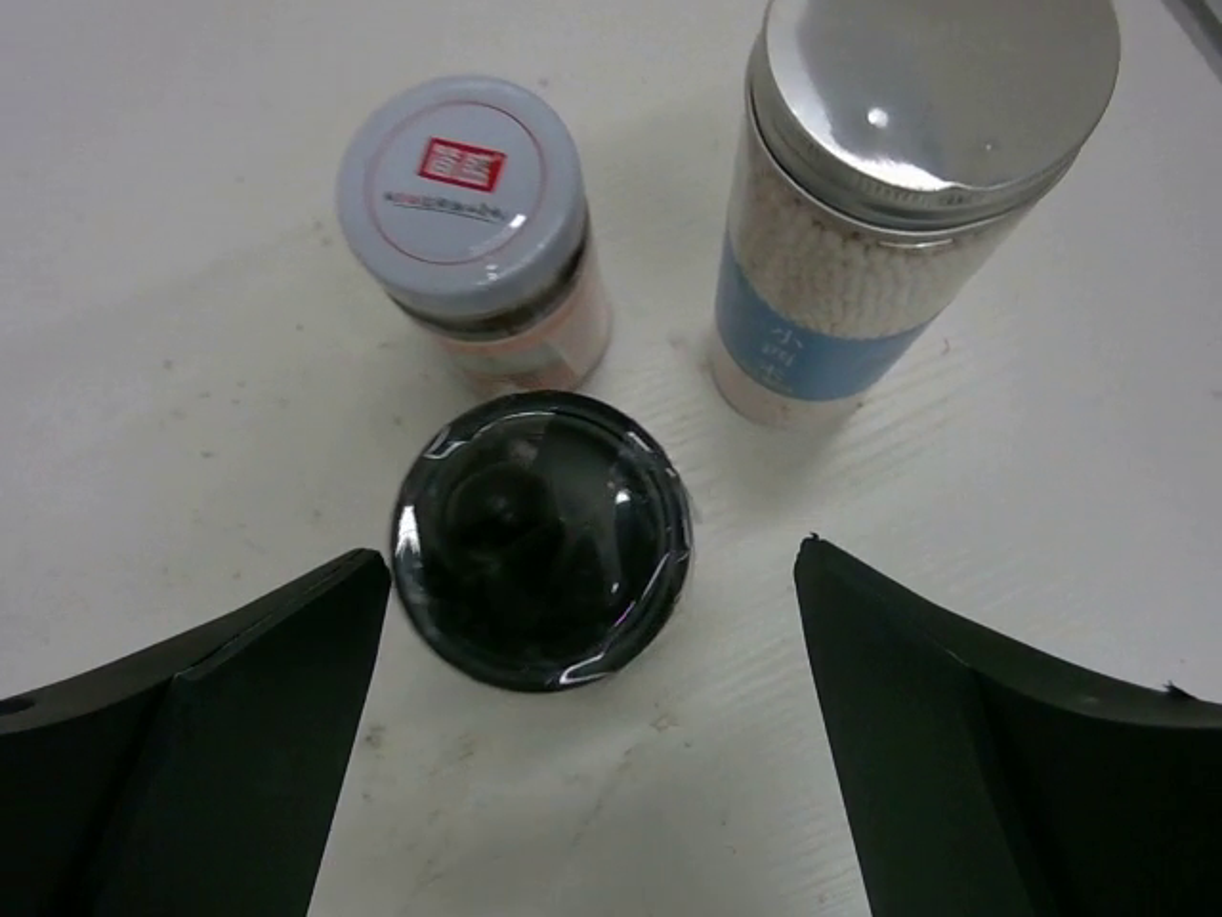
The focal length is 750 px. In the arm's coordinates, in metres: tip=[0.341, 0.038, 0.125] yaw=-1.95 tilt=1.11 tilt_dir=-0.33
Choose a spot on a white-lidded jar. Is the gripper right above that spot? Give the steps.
White-lidded jar: at (461, 195)
Spot straight below the gripper: (589, 562)
Error right in the image ≈ -0.032 m
Error up in the image ≈ 0.091 m
Image right, in the arm's axes = (cos(yaw), sin(yaw)) = (cos(-1.95), sin(-1.95)) = (-0.370, -0.929)
Image up, in the arm's axes = (-sin(yaw), cos(yaw)) = (0.929, -0.370)
Move = error right × image right + error up × image up = -0.032 × (-0.370, -0.929) + 0.091 × (0.929, -0.370) = (0.096, -0.004) m
Goal = tip + move = (0.341, 0.038) + (0.096, -0.004) = (0.437, 0.034) m
Distance to move = √(0.096² + (-0.004)²) = 0.096 m
Lined up (within 0.02 m)? 0.096 ≥ 0.02, so no
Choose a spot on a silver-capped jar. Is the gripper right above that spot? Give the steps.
Silver-capped jar: at (909, 125)
Spot straight below the gripper: (589, 562)
Error right in the image ≈ 0.057 m
Error up in the image ≈ 0.064 m
Image right, in the arm's axes = (cos(yaw), sin(yaw)) = (cos(-1.95), sin(-1.95)) = (-0.370, -0.929)
Image up, in the arm's axes = (-sin(yaw), cos(yaw)) = (0.929, -0.370)
Move = error right × image right + error up × image up = 0.057 × (-0.370, -0.929) + 0.064 × (0.929, -0.370) = (0.038, -0.077) m
Goal = tip + move = (0.341, 0.038) + (0.038, -0.077) = (0.379, -0.039) m
Distance to move = √(0.038² + (-0.077)²) = 0.086 m
Lined up (within 0.02 m)? 0.086 ≥ 0.02, so no
